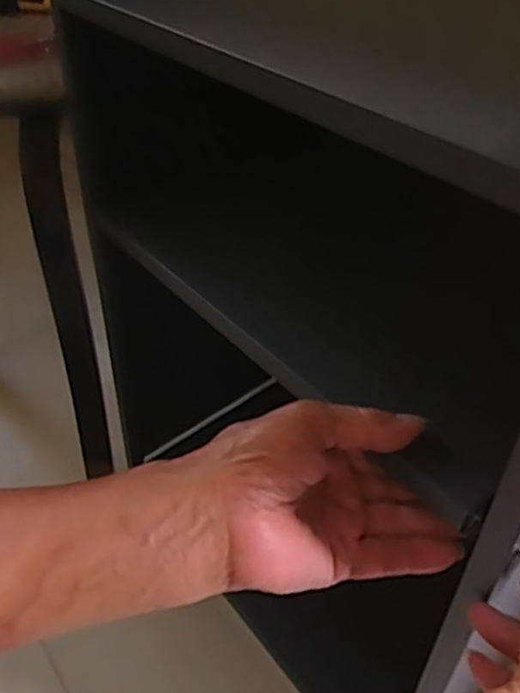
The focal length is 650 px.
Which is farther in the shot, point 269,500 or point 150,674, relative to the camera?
point 150,674

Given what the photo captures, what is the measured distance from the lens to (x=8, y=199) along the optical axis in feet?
3.778

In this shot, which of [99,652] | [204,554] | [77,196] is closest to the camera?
[204,554]

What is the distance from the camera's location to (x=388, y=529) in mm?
357

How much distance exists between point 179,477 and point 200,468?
0.41 inches

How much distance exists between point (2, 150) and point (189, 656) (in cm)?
89.4

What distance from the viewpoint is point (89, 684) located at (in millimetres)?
596

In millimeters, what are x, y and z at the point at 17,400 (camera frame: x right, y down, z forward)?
(-336, 73, 894)

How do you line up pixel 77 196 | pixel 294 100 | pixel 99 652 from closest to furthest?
pixel 294 100 < pixel 77 196 < pixel 99 652

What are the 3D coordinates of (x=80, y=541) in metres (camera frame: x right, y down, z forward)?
(-0.079, 0.084, 0.292)

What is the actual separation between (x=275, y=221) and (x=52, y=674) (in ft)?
1.431

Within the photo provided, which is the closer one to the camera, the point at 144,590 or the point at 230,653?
the point at 144,590

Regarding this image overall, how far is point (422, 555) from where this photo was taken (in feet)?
1.142

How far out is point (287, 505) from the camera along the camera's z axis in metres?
0.323

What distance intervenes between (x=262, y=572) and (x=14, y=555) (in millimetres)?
109

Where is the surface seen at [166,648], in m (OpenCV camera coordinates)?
(-0.087, 0.272, 0.625)

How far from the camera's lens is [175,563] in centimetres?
29.8

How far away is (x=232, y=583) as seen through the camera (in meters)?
0.310

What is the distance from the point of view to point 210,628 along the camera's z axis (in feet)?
2.095

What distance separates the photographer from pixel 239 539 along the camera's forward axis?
305 mm

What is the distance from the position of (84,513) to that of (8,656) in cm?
38.4

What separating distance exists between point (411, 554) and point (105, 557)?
156 millimetres

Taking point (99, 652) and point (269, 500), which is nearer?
point (269, 500)
